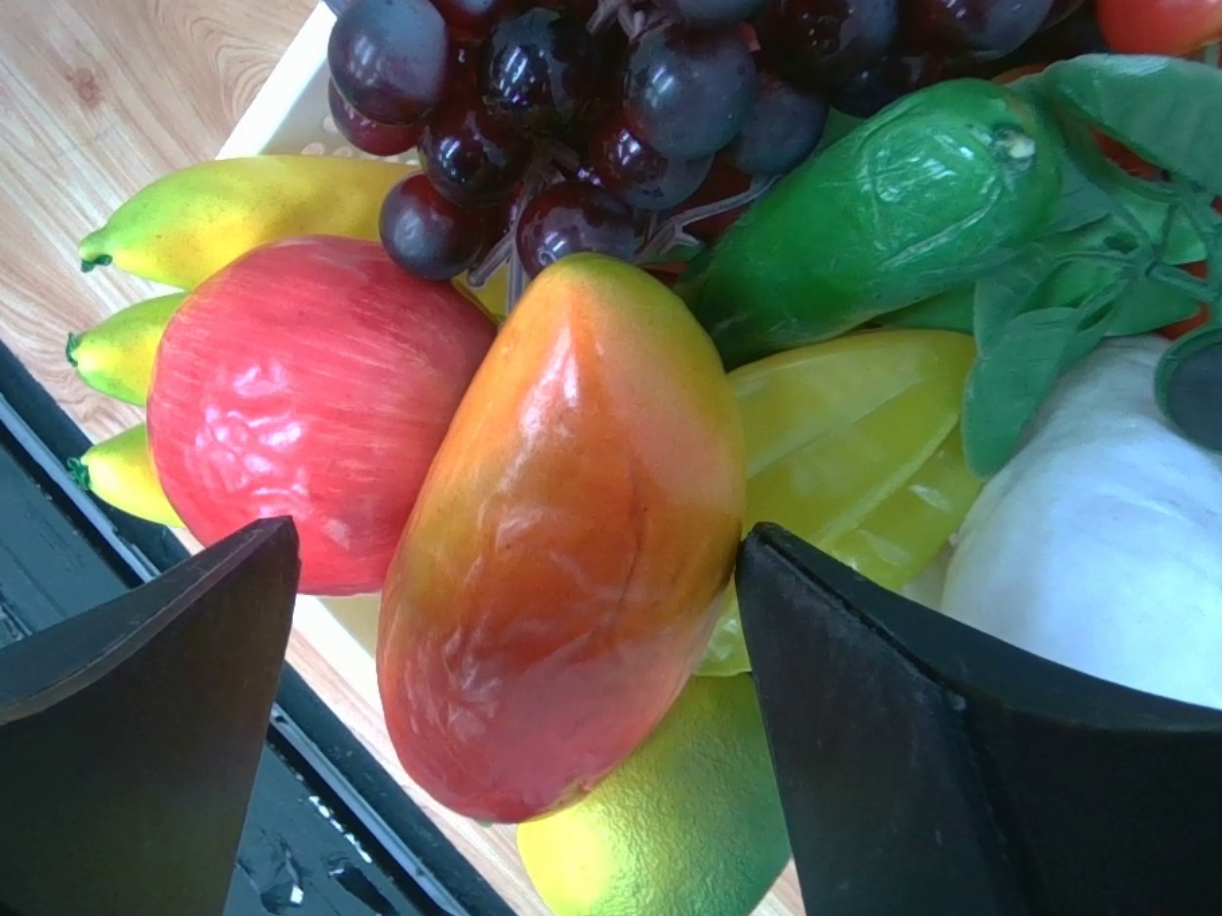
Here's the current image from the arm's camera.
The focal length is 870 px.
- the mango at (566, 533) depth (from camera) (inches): 5.0
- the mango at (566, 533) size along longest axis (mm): 94
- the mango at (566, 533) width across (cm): 5.3
